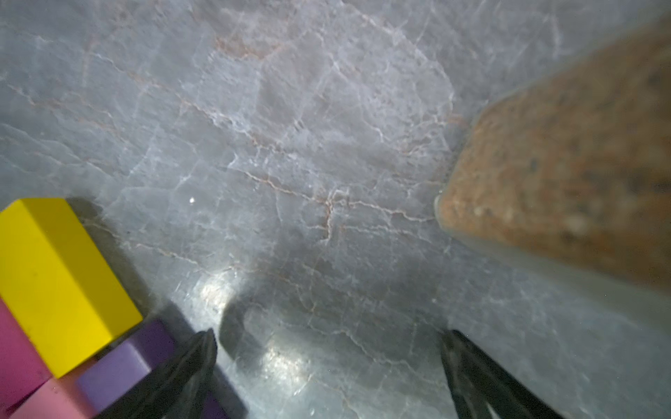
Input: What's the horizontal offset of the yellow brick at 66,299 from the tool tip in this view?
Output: 9.9 centimetres to the left, roughly.
